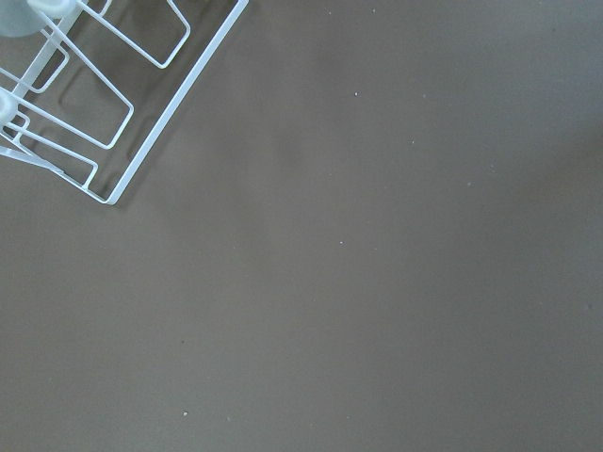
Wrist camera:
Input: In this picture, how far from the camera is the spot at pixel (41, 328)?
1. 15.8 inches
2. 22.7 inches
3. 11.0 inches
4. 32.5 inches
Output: 1
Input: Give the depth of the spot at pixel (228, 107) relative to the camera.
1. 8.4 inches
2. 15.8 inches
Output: 2
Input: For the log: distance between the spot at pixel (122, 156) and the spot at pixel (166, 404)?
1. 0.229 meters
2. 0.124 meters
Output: 1
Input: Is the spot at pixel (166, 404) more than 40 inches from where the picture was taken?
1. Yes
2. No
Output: 2
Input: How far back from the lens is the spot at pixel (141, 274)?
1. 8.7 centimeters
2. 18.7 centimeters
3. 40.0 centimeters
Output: 3
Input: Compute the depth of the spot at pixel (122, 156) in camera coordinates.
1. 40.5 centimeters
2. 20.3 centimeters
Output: 1
